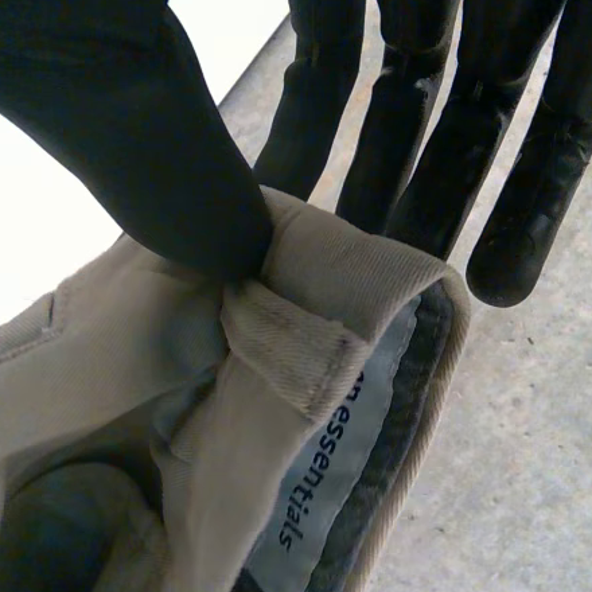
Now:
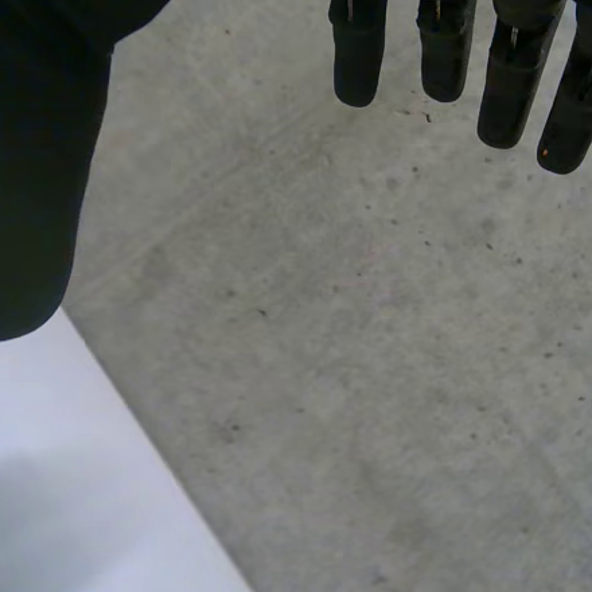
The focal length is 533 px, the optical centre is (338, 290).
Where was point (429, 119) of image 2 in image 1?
[531, 341]
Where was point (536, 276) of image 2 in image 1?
out of view
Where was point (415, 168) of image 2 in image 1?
[531, 385]
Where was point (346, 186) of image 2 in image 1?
[479, 411]
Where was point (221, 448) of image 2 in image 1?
out of view
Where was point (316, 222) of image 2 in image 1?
[464, 446]
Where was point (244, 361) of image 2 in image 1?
[437, 574]
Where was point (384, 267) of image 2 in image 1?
[530, 473]
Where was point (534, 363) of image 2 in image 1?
out of view
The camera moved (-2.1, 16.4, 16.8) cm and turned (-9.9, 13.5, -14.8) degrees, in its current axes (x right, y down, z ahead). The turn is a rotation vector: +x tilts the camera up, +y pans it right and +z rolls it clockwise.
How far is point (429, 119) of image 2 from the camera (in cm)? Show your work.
Match in image 1: (531, 341)
Lens distortion: small
Corrected for the turn = (531, 341) rotated by (9.9, -13.5, 14.8) degrees = (391, 278)
Disparity in y = 278 - 119 = 159 px
Pixels from centre = 278 - 290 = -12 px
Depth = (focal length * move down - pixels from centre * move ahead) / disparity = (533 * 16.4 - (-12) * 16.8) / 159 = (8741.2 - (-201.6)) / 159 = 8942.8 / 159 = 56.2 cm
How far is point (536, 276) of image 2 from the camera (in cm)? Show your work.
Match in image 1: out of view, so can't triangulate
Estimated depth ~ 52.7 cm
